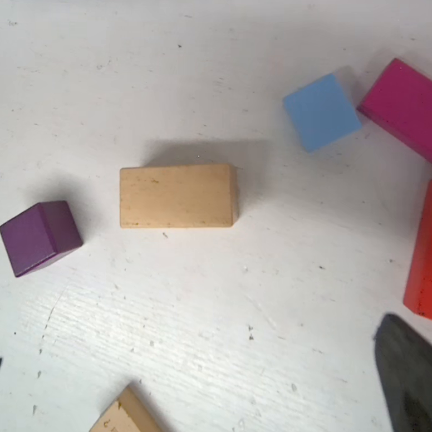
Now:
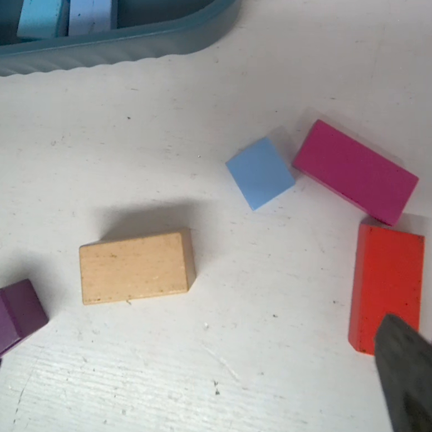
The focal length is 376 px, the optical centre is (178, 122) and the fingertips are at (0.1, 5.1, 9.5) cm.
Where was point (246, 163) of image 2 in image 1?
[305, 102]
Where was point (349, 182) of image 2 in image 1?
[423, 132]
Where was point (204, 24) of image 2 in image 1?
out of view
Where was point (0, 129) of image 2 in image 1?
[47, 50]
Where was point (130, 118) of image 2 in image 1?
[181, 47]
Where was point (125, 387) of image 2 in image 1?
[155, 319]
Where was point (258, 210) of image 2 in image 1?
[313, 154]
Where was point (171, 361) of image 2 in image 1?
[204, 299]
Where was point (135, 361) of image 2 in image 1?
[167, 294]
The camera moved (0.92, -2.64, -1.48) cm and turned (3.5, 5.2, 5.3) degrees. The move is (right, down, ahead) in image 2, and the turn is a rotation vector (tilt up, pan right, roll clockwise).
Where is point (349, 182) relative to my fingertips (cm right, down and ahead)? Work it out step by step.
In image 1: (423, 132)
Lens distortion: small
Corrected for the turn = (423, 132) rotated by (-3.5, -5.2, -5.3) degrees = (378, 134)
Shift in y = 134 - 182 = -48 px
Pixels from centre = 134 - 122 = 12 px
Depth = (focal length · move down - pixels from centre · move ahead) / shift = (376 · (-2.64) - 12 · (-1.48)) / (-48) = (-992.64 - (-17.76)) / (-48) = -974.88 / (-48) = 20.3 cm
Right of the camera = (x - centre x) · depth / focal length = (349 - 178) · 20.3 / 376 = 9.2 cm
Down from the camera = (y - centre y) · depth / focal length = (182 - 122) · 20.3 / 376 = 3.2 cm
From the fingertips = (right, down, depth) - fingertips = (9.2, 3.2, 20.3) - (0.1, 5.1, 9.5) = (9.1, -1.9, 10.8) cm
Would closing now pinch that exact spot? no
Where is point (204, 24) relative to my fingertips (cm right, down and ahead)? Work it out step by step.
In image 1: out of view, so can't triangulate
Depth ≈ 18.6 cm
Right of the camera ≈ 1.3 cm
Down from the camera ≈ -4.5 cm
From the fingertips = (right, down, depth) - fingertips = (1.3, -4.5, 18.6) - (0.1, 5.1, 9.5) = (1.2, -9.6, 9.1) cm
Would closing now pinch that exact spot? no
